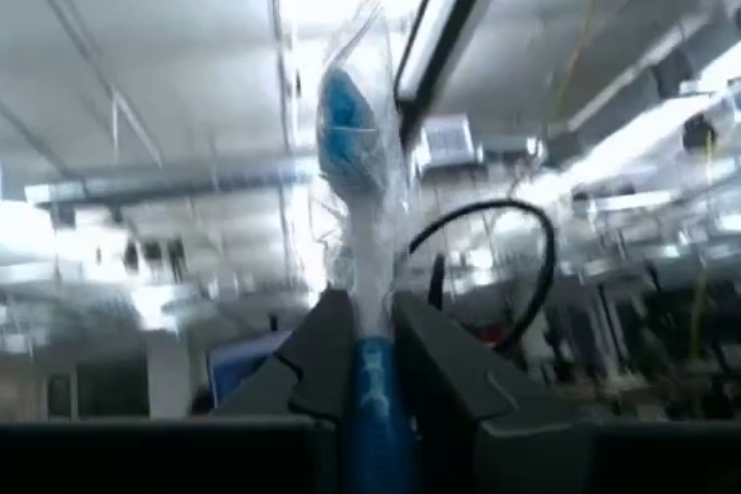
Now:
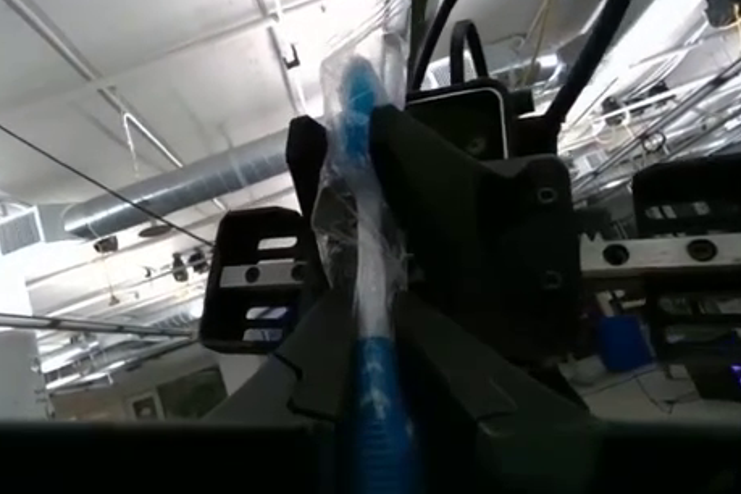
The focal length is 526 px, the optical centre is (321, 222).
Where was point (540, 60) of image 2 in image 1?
[527, 141]
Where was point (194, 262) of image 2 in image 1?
[148, 251]
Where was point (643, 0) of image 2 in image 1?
[631, 112]
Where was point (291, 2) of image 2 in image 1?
[306, 32]
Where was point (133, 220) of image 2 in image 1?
[98, 201]
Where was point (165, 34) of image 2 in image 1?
[177, 34]
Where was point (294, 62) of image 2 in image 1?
[296, 91]
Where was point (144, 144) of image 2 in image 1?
[128, 132]
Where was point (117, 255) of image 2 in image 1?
[71, 229]
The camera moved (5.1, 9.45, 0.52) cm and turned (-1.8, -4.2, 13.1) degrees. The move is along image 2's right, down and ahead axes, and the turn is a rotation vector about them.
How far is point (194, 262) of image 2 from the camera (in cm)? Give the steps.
Match in image 1: (148, 251)
Lens distortion: small
Without the rotation = (148, 251) rotated by (1.8, 4.2, -13.1) degrees = (199, 267)
Parallax in x = 199 - 194 = 5 px, too small to triangulate
Estimated depth ~ 552.0 cm
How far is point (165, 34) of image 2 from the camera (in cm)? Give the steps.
Match in image 1: (177, 34)
Lens distortion: small
Without the rotation = (177, 34) rotated by (1.8, 4.2, -13.1) degrees = (176, 52)
Parallax in y = 52 - 34 = 18 px
Pixels from centre = 52 - 222 = -170 px
Depth = (focal length * move down - pixels from centre * move ahead) / parallax = (526 * 9.45 - (-170) * 0.52) / 18 = (4970.7 - (-88.4)) / 18 = 5059.1 / 18 = 281.1 cm
